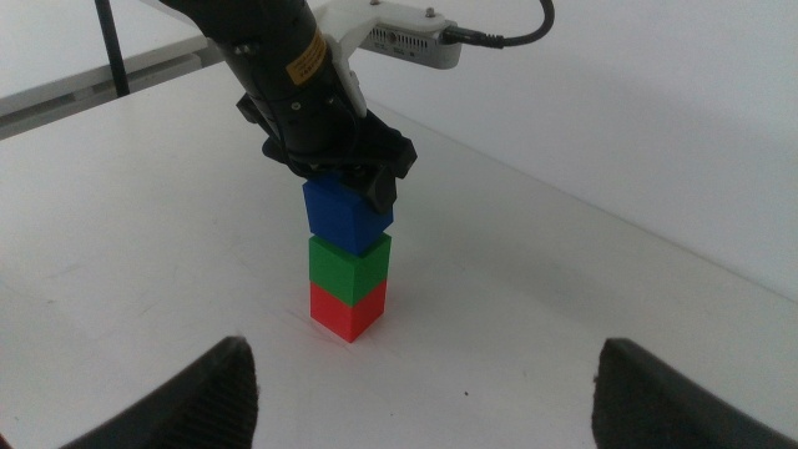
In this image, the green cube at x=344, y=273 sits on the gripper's left.
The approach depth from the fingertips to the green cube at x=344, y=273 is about 325 millimeters.
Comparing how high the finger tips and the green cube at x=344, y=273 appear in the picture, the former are lower.
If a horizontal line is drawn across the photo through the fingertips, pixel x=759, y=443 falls below it.
